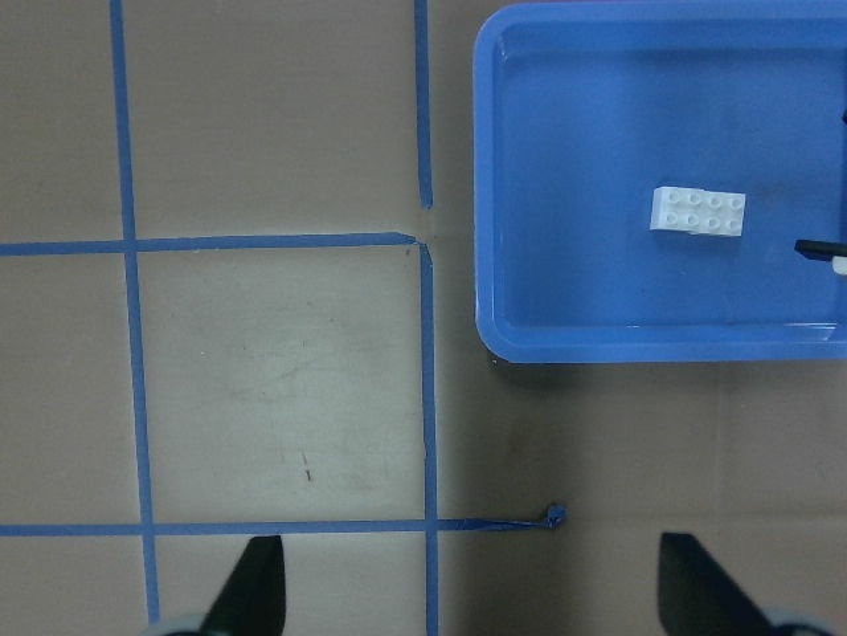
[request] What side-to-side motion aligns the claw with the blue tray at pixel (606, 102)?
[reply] Right: 5.0in
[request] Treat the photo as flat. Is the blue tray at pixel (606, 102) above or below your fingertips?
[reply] Above
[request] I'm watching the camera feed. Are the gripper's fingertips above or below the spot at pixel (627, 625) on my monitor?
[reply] Above
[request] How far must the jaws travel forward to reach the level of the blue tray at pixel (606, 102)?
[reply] Around 13.6in
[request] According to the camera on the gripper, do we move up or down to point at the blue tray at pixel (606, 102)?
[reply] Up
